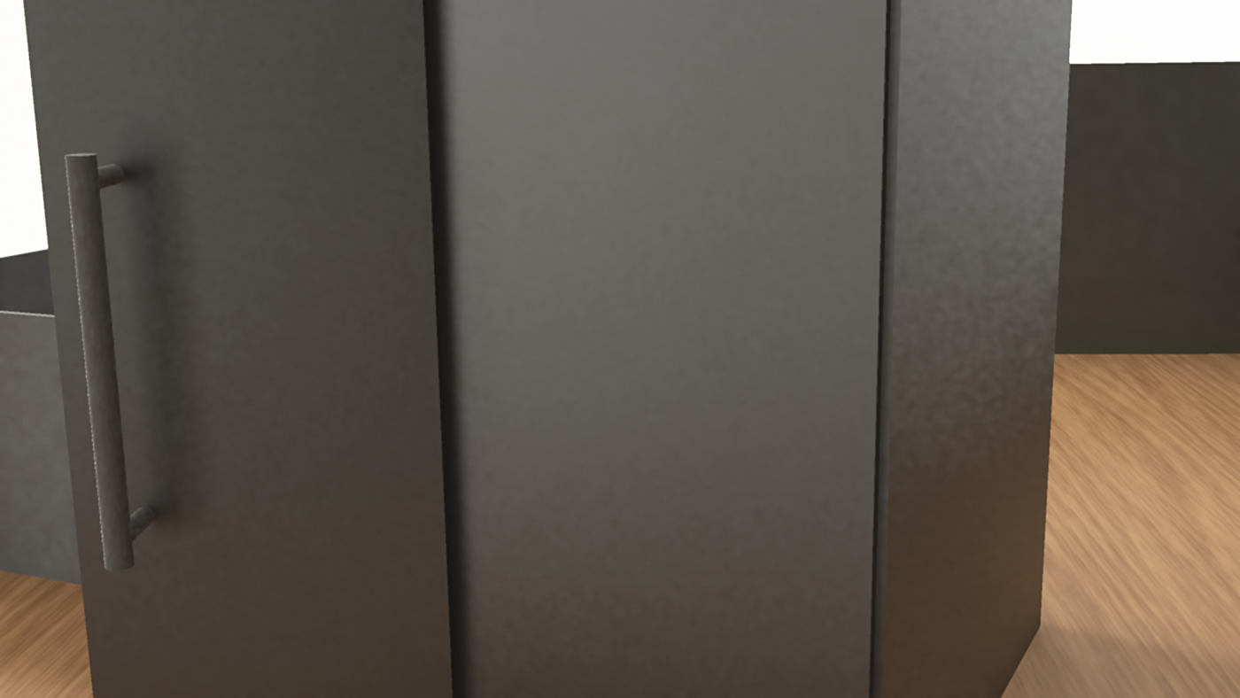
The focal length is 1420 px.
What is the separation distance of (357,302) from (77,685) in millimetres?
327

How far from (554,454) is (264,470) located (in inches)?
4.72

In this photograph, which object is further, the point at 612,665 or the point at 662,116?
the point at 612,665

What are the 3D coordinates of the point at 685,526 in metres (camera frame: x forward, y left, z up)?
(0.536, -0.025, -0.067)

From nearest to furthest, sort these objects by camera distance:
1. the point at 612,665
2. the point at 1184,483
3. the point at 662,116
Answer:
the point at 662,116, the point at 612,665, the point at 1184,483

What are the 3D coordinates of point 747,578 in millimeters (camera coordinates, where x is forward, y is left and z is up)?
(528, -47, -85)

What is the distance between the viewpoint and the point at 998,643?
70.2 cm

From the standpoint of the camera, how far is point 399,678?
59.4cm

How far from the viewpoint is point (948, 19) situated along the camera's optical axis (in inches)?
20.43

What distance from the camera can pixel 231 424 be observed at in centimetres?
57.2

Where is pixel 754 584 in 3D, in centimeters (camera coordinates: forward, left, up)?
(52.7, -5.0, -8.7)

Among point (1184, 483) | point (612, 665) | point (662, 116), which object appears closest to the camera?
point (662, 116)

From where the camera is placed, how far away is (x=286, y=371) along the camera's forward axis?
0.567 meters

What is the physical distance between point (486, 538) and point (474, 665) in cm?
5.8

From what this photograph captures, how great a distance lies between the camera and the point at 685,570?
1.771 ft

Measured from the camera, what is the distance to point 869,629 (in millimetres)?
509

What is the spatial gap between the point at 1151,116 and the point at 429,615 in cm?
113.1

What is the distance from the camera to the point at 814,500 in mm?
509

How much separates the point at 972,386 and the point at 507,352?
0.653 feet

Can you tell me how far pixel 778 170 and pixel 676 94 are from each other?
46 millimetres

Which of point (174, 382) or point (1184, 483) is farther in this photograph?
point (1184, 483)

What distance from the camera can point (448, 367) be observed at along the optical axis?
1.876ft

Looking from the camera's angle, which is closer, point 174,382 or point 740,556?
point 740,556
